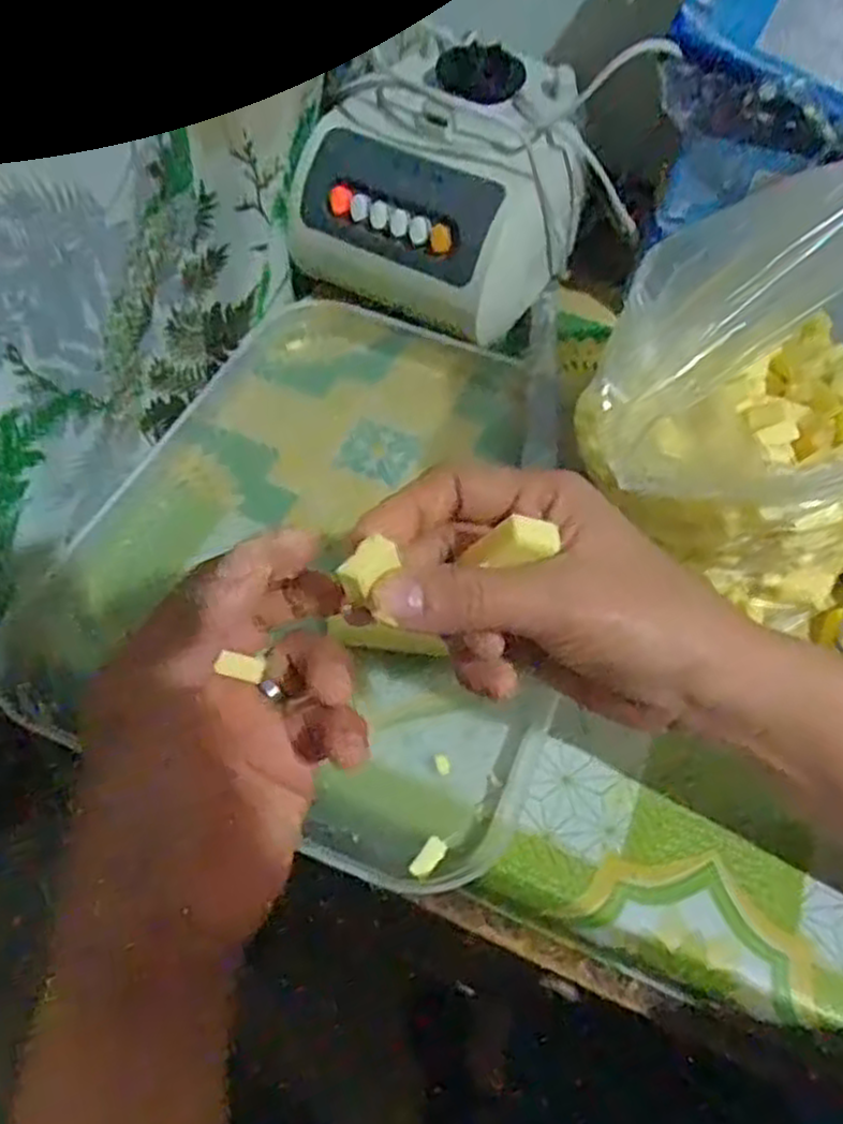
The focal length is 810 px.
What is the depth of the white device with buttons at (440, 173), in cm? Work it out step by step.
Edge pixels: (286, 228), (635, 226)
Physical size ≈ 21.7 cm
Apparent size = √((635 - 286)² + (228 - 226)²) = 349 px
Depth = focal length · physical size / apparent size = 810 · 21.7 / 349 = 50.4 cm
